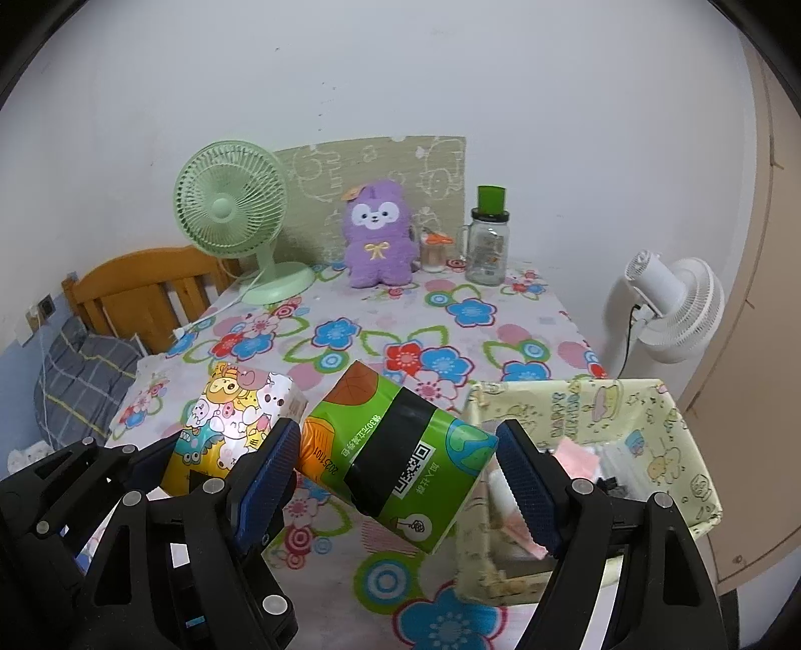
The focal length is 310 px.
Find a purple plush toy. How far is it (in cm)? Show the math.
Location: (379, 253)
Endpoints: (343, 235), (409, 231)
Size in pixels = √((409 − 343)² + (235 − 231)²) = 66 px
True size ≈ 13.1 cm
Depth = focal length × true size ÷ size in pixels = 310 × 13.1 ÷ 66 = 61.5 cm
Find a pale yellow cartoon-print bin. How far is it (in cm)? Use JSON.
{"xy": [593, 411], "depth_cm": 23.3}
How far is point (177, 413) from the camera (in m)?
0.343
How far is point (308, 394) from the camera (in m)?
0.370
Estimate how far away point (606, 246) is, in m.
0.640
